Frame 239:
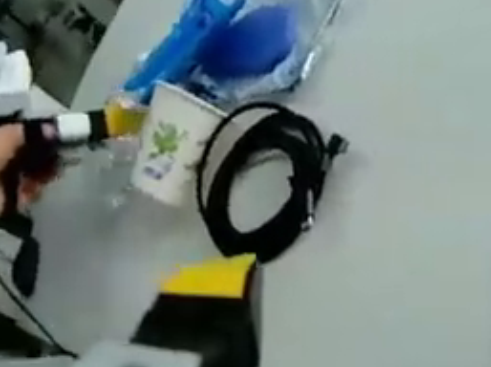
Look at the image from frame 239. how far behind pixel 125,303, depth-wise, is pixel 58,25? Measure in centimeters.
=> 421 cm
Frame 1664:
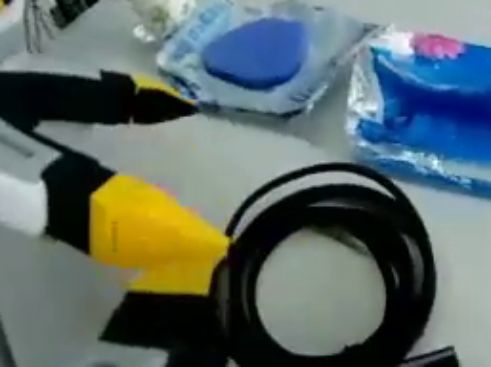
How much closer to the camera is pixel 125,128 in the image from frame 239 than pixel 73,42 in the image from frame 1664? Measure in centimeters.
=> 26 cm
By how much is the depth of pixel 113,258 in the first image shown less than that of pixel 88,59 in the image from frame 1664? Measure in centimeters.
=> 12 cm
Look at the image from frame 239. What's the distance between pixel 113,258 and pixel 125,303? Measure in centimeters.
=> 6 cm
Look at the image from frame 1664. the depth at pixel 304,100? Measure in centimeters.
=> 24 cm
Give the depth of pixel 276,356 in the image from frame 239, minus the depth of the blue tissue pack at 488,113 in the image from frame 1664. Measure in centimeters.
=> 5 cm
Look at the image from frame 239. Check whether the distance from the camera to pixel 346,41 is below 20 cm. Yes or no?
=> no
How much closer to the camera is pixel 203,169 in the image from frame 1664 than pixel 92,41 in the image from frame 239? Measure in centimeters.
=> 420 cm
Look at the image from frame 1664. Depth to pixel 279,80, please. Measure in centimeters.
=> 28 cm
